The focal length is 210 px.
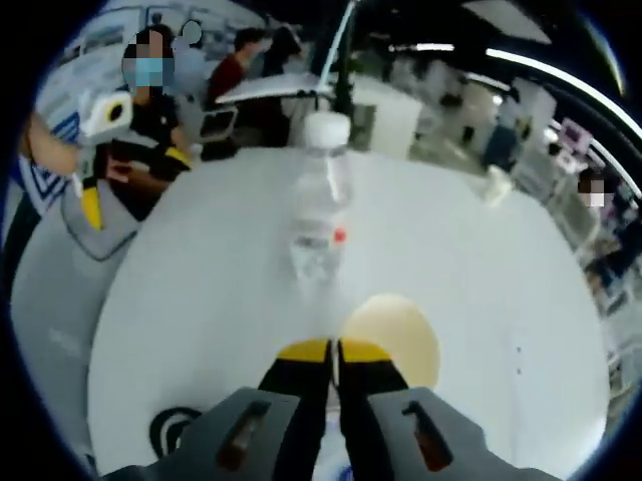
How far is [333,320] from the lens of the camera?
0.703 ft

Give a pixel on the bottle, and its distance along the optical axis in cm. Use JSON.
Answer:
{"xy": [321, 210], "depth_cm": 16.2}

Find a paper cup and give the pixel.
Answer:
(396,341)

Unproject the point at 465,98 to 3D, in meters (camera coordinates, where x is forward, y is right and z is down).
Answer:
(2.958, 2.790, -3.024)

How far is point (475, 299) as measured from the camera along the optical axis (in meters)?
0.244

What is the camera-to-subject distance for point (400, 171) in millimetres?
444

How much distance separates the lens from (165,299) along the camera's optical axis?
196 mm

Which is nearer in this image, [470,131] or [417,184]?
[417,184]

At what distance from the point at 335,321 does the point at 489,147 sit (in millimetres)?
3531

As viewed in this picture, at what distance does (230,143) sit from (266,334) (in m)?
0.446

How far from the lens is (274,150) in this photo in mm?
454

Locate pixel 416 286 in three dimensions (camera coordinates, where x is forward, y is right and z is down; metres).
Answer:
(0.252, 0.109, 0.053)

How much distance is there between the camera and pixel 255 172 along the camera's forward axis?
383 millimetres

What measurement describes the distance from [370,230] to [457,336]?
0.626ft

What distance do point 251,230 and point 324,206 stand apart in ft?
0.535

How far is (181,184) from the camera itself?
13.62 inches

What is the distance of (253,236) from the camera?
276 millimetres

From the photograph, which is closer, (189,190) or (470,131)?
(189,190)

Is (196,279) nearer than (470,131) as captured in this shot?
Yes
